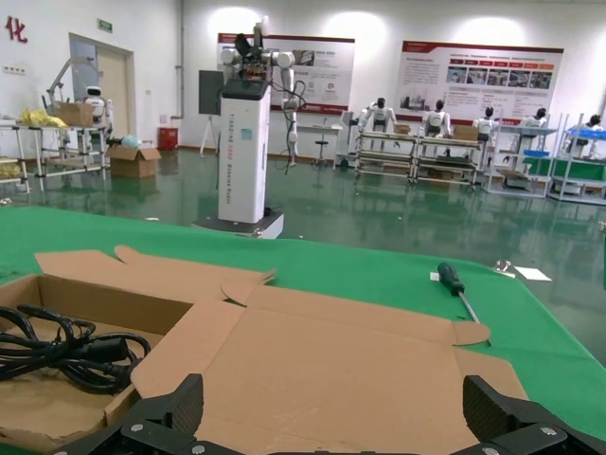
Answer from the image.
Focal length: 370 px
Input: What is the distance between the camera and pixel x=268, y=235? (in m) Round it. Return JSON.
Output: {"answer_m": 2.59}
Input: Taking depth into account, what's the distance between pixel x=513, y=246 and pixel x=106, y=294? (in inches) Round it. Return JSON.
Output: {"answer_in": 149}
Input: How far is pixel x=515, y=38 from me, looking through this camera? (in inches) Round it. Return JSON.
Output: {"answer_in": 234}
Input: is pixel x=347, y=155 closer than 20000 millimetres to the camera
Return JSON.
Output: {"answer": true}
